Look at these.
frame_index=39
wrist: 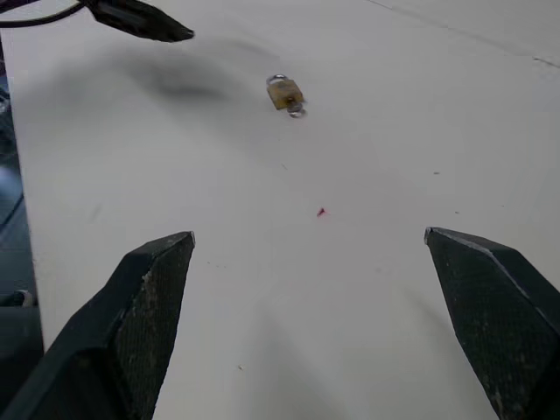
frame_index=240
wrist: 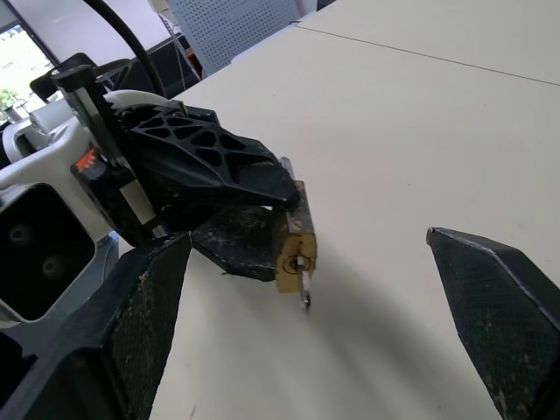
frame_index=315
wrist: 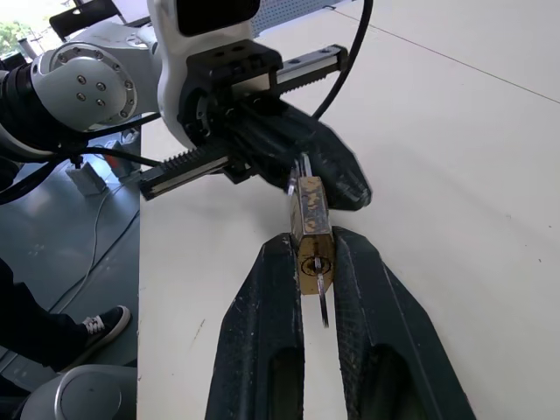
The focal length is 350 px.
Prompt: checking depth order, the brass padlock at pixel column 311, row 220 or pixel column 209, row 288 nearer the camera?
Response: the brass padlock at pixel column 311, row 220

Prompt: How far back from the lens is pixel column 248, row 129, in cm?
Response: 15.1 cm

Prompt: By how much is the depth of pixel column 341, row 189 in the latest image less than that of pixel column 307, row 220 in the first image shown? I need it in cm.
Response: 8.5 cm

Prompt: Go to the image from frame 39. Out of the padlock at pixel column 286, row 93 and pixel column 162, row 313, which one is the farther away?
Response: the padlock at pixel column 286, row 93

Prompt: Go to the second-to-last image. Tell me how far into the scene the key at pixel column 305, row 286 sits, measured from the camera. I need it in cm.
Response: 12.3 cm

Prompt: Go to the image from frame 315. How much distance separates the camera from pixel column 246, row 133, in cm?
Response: 15.0 cm

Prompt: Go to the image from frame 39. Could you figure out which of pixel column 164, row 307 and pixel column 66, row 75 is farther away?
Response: pixel column 66, row 75

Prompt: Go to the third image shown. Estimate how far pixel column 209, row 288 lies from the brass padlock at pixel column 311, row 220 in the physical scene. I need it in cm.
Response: 18.1 cm

